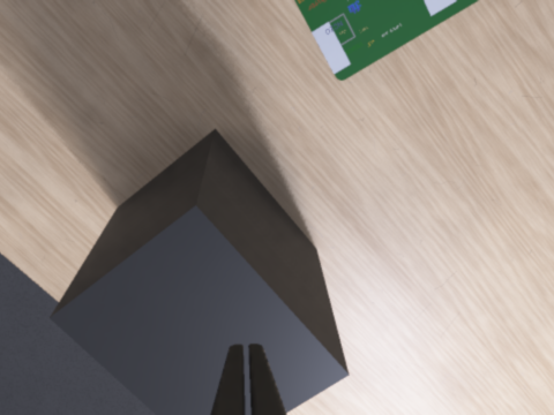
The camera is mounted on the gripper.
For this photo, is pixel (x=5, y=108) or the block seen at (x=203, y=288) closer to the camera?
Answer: The block seen at (x=203, y=288)
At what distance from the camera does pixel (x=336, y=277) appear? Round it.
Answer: 28cm
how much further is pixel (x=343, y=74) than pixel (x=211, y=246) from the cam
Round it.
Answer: 8cm
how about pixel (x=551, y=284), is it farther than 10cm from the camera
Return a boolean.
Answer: True
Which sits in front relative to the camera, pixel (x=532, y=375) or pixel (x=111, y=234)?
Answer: Pixel (x=111, y=234)
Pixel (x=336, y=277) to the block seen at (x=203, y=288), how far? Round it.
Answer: 13cm
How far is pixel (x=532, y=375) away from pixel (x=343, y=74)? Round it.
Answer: 20cm
